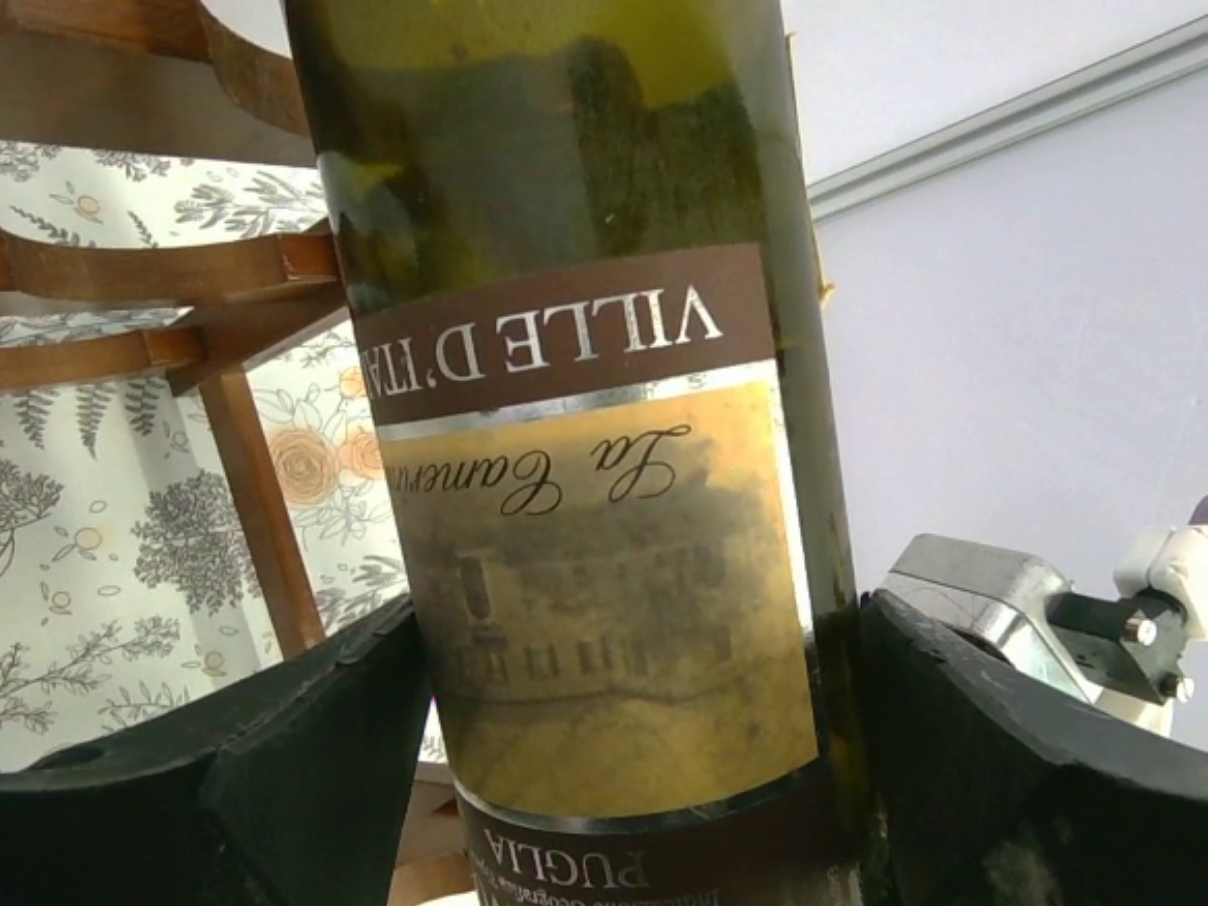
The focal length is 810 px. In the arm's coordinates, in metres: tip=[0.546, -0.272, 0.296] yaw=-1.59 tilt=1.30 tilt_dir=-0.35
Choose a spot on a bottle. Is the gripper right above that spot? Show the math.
Bottle: at (567, 195)
Where the gripper would land: (103, 669)
Gap right in the image ≈ -0.058 m, after correcting for the viewing angle (in raw pixels, the point is right of the landing spot)
Gap up in the image ≈ 0.039 m
Image right, in the arm's axes = (cos(yaw), sin(yaw)) = (cos(-1.59), sin(-1.59)) = (-0.019, -1.000)
Image up, in the arm's axes = (-sin(yaw), cos(yaw)) = (1.000, -0.019)
Move = gap right * image right + gap up * image up = -0.058 * (-0.019, -1.000) + 0.039 * (1.000, -0.019) = (0.040, 0.057) m
New position = tip + move = (0.546, -0.272) + (0.040, 0.057) = (0.586, -0.215) m
Distance to move = sqrt(0.040^2 + 0.057^2) = 0.070 m
Lined up (within 0.02 m)? 0.070 >= 0.02, so no
